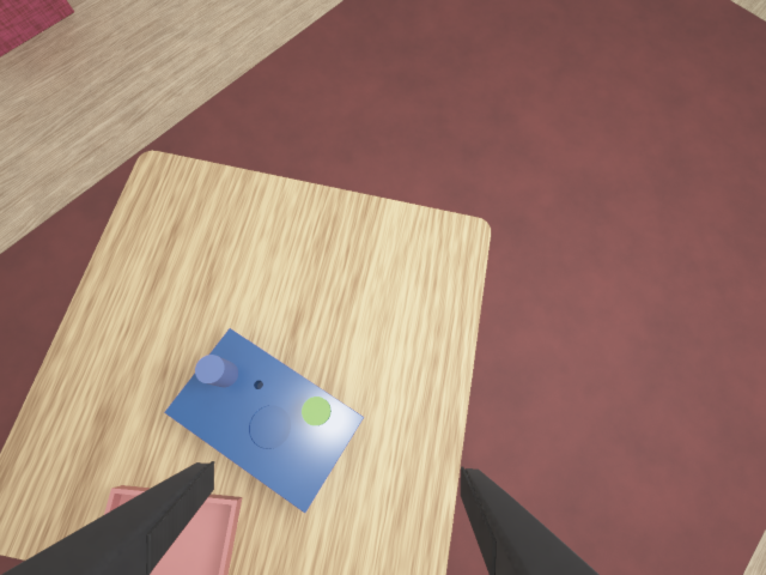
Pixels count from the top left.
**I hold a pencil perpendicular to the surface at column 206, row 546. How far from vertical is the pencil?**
about 0°

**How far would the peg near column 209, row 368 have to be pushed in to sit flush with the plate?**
about 4cm

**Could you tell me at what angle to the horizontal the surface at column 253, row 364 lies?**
about 0°

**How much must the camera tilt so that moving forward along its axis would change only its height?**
about 18°

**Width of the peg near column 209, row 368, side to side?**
about 2cm

